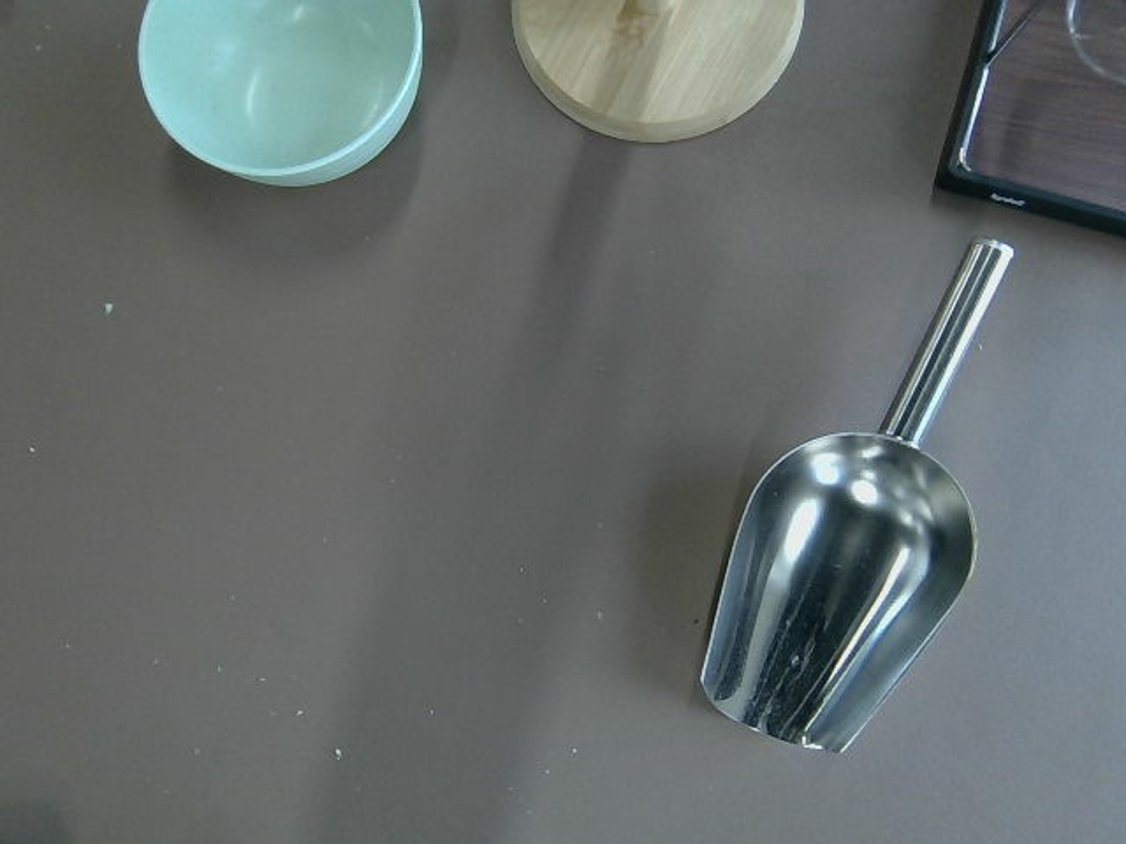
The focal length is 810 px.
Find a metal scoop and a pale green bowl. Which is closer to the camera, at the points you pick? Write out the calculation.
Metal scoop: at (850, 563), depth ≈ 36.0 cm
Pale green bowl: at (284, 92), depth ≈ 41.9 cm
Comparison: 36.0 < 41.9
Closer to the camera: metal scoop
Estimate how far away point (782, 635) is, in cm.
36.4
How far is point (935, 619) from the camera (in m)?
0.347
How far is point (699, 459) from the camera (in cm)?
39.5
